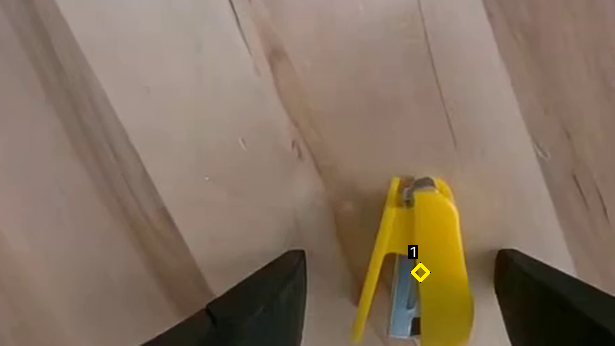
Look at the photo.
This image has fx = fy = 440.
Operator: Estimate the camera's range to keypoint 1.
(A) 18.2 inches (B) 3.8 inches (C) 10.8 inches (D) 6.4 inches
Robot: B
